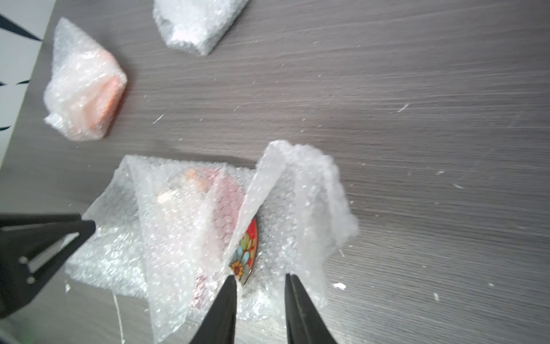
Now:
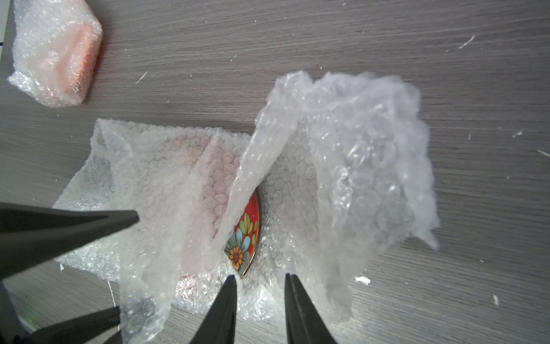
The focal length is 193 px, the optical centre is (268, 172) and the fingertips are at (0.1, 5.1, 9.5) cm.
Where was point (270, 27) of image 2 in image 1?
[265, 87]
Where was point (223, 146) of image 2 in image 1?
[228, 178]
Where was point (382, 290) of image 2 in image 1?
[355, 294]
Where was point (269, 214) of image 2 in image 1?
[265, 233]
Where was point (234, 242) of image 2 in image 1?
[235, 258]
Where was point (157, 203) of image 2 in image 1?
[175, 224]
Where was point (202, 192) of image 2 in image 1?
[214, 214]
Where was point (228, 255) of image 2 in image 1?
[231, 268]
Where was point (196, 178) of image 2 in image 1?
[207, 203]
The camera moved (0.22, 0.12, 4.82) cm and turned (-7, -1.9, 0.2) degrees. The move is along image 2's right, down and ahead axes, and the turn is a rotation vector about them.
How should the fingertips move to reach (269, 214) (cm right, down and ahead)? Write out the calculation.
Match in image 1: (265, 233)
Lens distortion: small
Without the rotation = (265, 233) rotated by (7, 1.9, -0.2) degrees = (272, 208)
Parallax in y = 208 - 214 = -6 px, too small to triangulate
Depth by eye ≈ 15.6 cm
Right of the camera ≈ 0.1 cm
Down from the camera ≈ 3.2 cm
From the fingertips = (right, down, depth) - fingertips = (0.1, 3.2, 15.6) - (0.1, 5.1, 9.5) = (0.0, -1.9, 6.1) cm
Between the fingers? no
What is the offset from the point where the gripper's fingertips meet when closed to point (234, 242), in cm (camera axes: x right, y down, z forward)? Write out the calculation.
Match in image 1: (235, 258)
Lens distortion: small, but non-square pixels can throw off triangulation
Depth by eye ≈ 15.2 cm
Right of the camera ≈ -2.7 cm
Down from the camera ≈ 5.2 cm
From the fingertips = (right, down, depth) - fingertips = (-2.7, 5.2, 15.2) - (0.1, 5.1, 9.5) = (-2.8, 0.1, 5.7) cm
Between the fingers? no
